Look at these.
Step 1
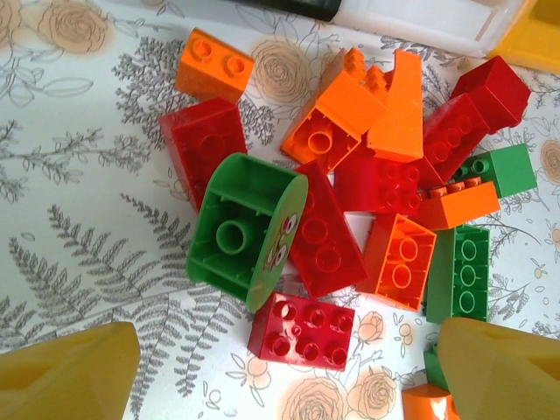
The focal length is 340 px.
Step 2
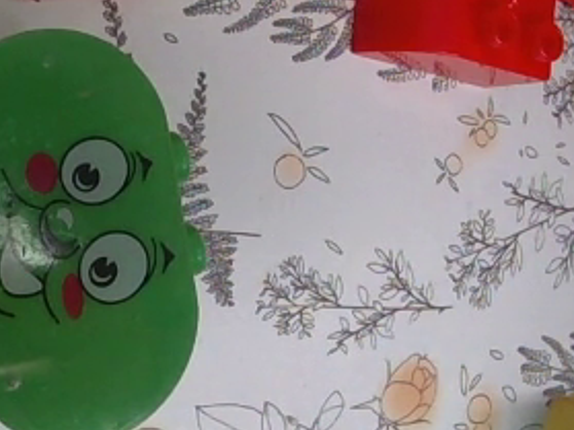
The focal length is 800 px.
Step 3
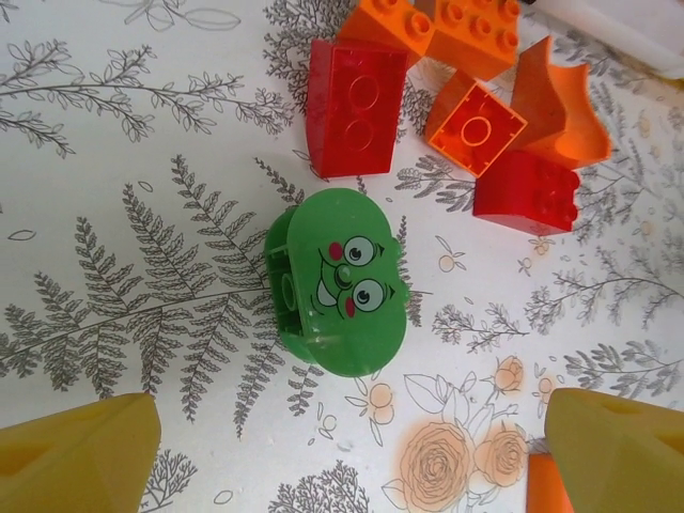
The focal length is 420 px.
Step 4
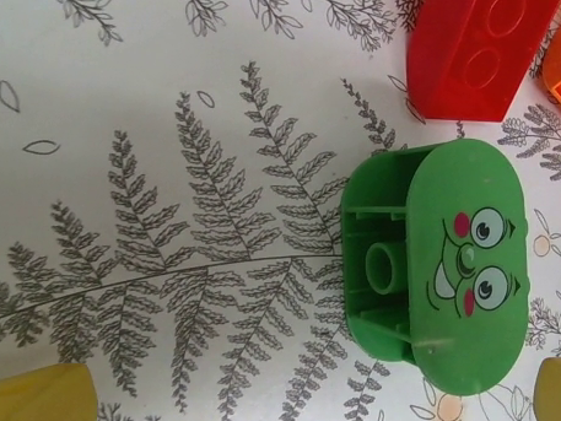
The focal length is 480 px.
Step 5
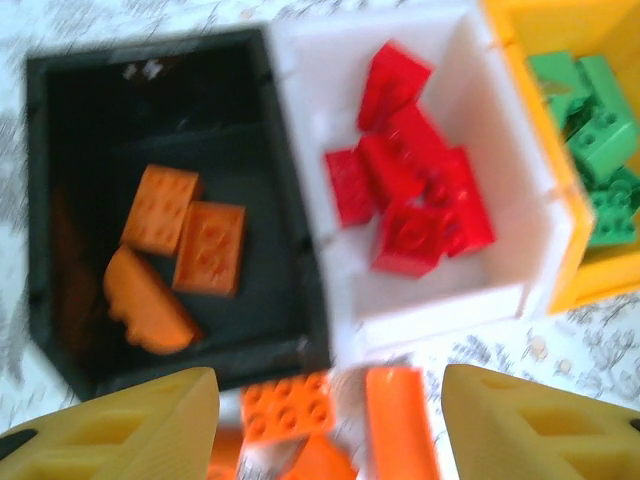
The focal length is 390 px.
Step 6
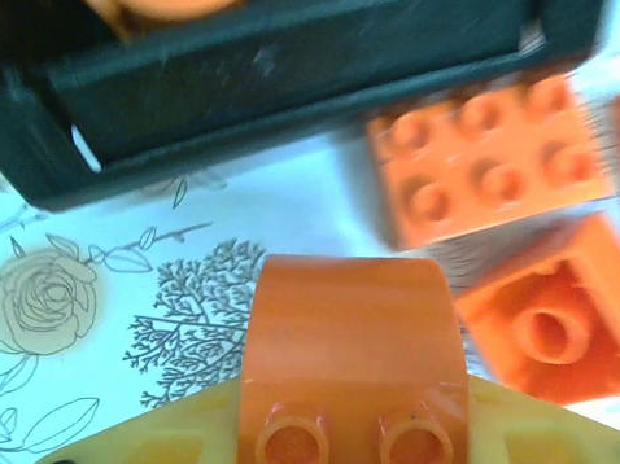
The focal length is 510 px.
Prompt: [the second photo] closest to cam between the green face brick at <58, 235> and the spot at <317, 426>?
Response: The green face brick at <58, 235>

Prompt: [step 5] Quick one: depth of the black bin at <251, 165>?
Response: 26.2 cm

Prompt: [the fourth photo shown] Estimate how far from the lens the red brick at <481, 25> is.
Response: 12.7 cm

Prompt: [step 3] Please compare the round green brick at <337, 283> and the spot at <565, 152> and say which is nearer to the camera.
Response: The round green brick at <337, 283>

